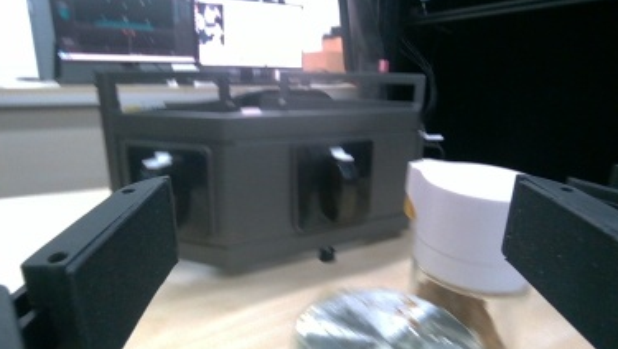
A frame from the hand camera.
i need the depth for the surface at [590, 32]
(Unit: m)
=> 1.115 m
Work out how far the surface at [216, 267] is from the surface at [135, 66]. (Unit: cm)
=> 176.7 cm
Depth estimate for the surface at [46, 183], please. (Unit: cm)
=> 140.1 cm
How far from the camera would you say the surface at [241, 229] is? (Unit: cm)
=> 23.5 cm
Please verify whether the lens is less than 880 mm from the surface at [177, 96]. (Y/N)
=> N
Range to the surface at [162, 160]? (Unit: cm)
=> 23.8 cm
